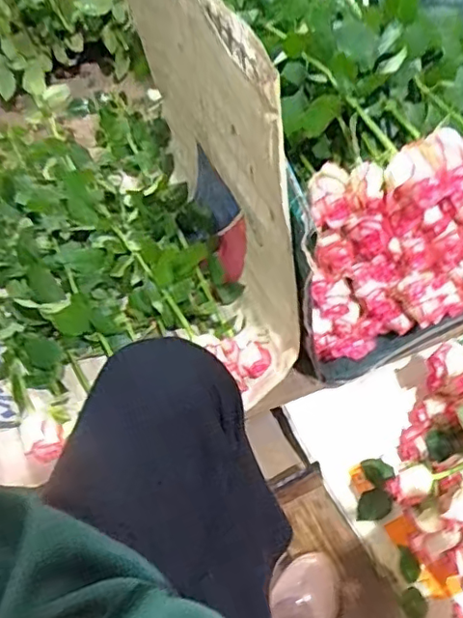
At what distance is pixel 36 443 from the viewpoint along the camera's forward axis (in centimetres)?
66.6

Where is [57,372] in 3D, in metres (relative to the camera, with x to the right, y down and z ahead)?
(-0.221, 0.087, 0.761)

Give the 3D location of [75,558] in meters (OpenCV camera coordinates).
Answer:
(-0.087, 0.140, 0.310)

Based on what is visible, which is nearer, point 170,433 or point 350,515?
point 170,433

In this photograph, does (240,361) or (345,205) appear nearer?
(345,205)

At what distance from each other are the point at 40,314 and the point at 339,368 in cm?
40.0

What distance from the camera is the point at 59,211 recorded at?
3.164 feet

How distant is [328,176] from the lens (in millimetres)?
621

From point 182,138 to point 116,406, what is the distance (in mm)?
698

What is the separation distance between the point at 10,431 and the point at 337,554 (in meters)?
0.420

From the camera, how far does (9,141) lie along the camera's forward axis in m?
1.161

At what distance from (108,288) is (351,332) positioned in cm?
36.8

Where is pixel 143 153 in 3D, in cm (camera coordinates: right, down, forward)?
(-13.7, -24.1, 102.1)

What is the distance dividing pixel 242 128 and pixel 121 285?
0.976 feet

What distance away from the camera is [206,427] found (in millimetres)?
436

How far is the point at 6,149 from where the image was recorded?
45.92 inches

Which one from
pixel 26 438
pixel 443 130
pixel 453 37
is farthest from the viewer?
pixel 453 37

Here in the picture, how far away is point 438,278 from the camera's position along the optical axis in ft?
2.374

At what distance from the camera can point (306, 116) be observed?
67.8 cm

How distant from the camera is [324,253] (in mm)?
642

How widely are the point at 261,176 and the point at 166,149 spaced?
466mm

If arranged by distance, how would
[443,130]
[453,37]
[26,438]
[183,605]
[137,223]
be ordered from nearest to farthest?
[183,605] → [443,130] → [26,438] → [453,37] → [137,223]
